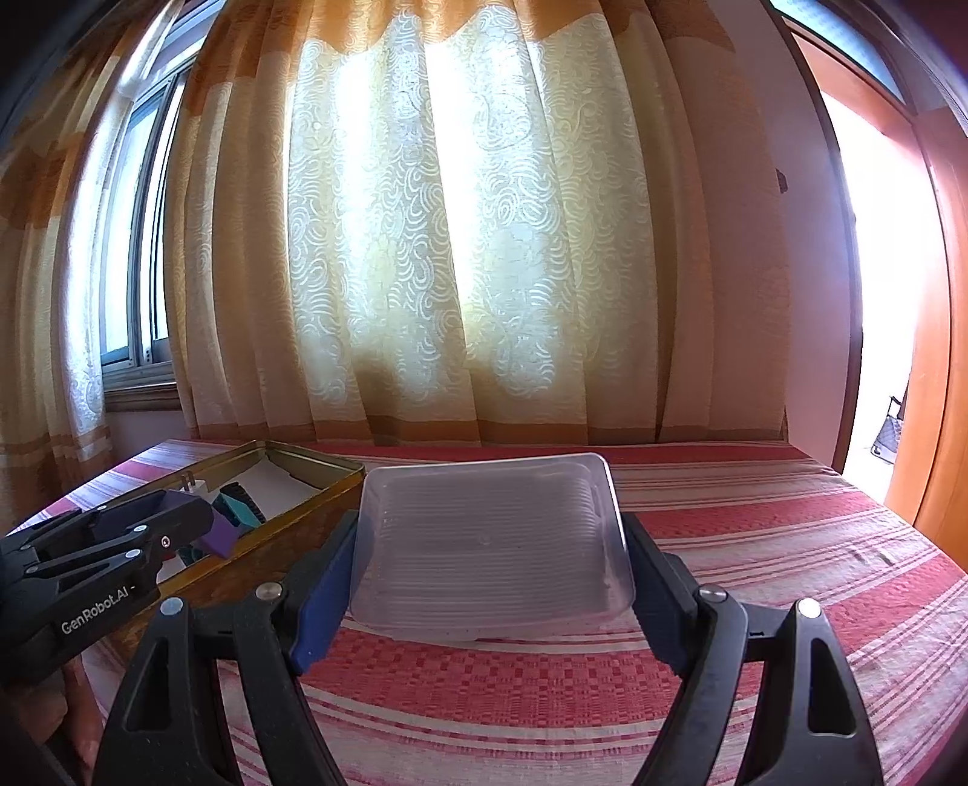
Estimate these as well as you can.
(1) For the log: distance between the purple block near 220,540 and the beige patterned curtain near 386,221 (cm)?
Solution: 43.4
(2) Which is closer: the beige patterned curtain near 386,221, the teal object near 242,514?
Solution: teal object
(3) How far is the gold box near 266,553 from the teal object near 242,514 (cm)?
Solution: 3.3
